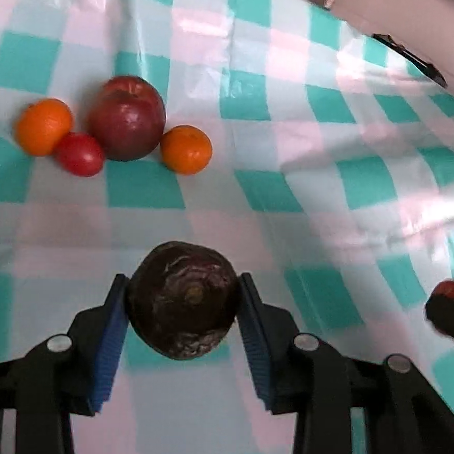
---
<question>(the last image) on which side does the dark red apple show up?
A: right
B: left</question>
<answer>B: left</answer>
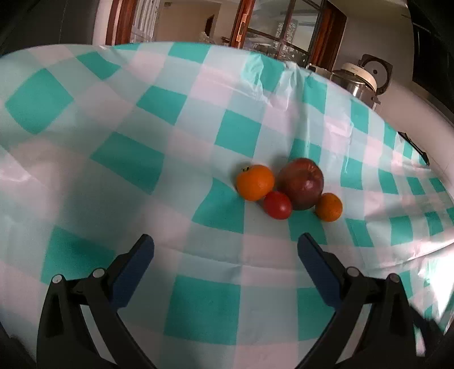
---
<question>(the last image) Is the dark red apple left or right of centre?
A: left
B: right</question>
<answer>B: right</answer>
